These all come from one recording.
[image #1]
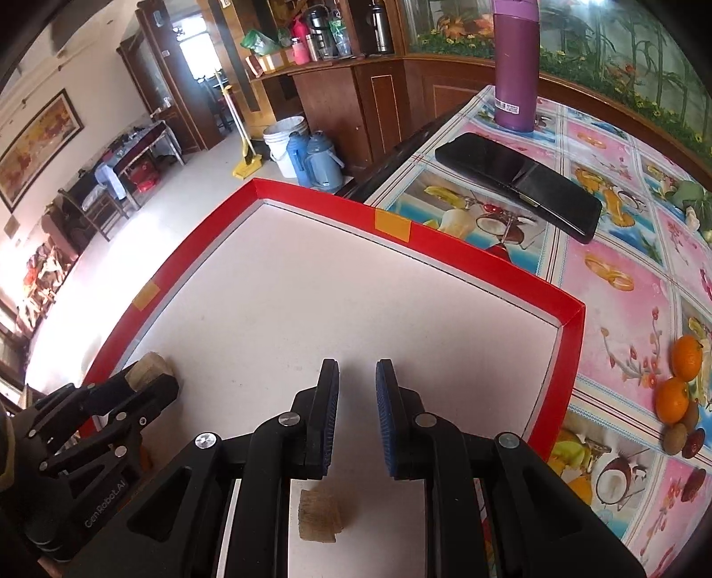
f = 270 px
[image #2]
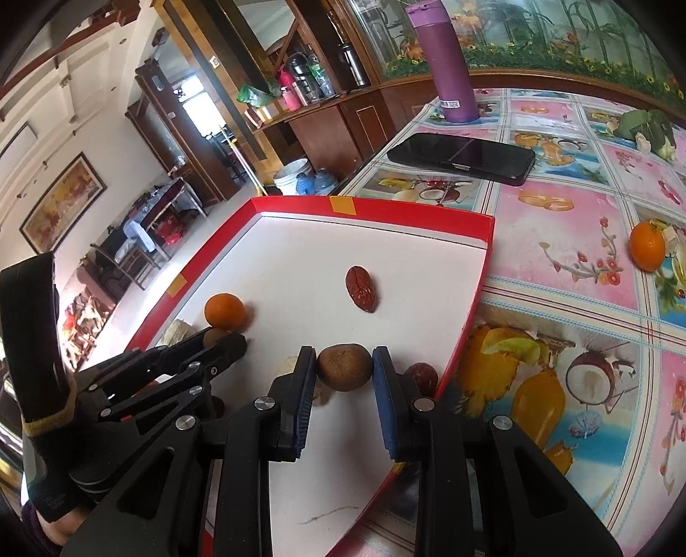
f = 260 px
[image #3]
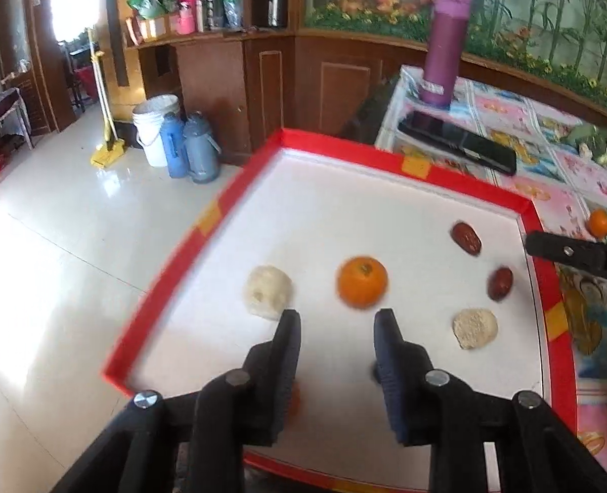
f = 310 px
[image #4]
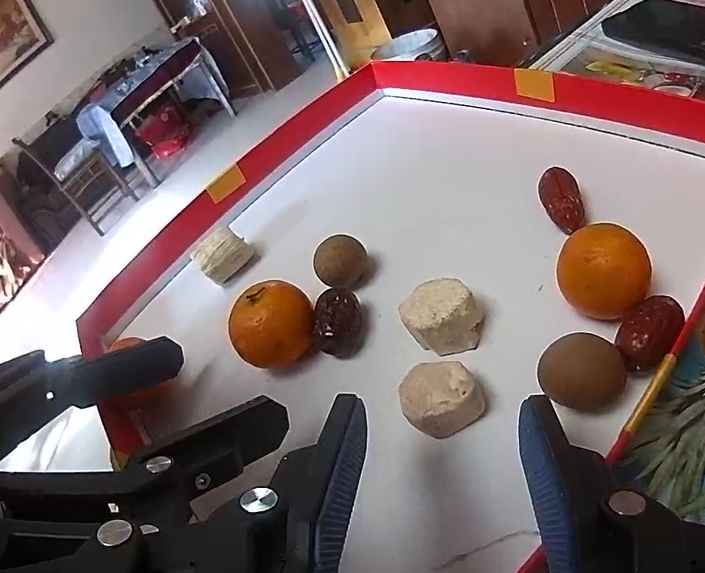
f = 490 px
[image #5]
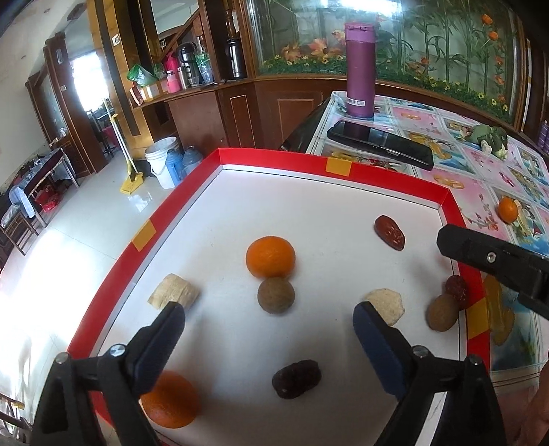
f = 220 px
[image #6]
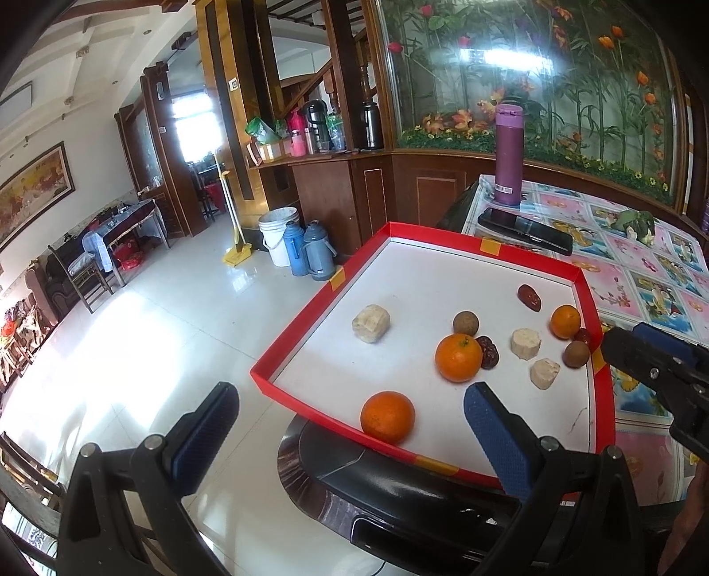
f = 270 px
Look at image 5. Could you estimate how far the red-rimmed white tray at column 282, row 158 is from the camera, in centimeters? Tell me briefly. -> Estimated at 22.9 centimeters.
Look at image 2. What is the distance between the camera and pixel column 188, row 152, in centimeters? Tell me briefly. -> 279.2 centimeters from the camera.
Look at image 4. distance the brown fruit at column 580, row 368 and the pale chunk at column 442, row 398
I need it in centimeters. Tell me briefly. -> Looks like 4.2 centimeters.
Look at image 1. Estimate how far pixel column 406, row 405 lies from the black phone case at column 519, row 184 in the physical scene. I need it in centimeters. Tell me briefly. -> Roughly 21.5 centimeters.
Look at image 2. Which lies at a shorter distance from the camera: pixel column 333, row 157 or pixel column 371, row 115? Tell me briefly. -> Pixel column 371, row 115, it seems.
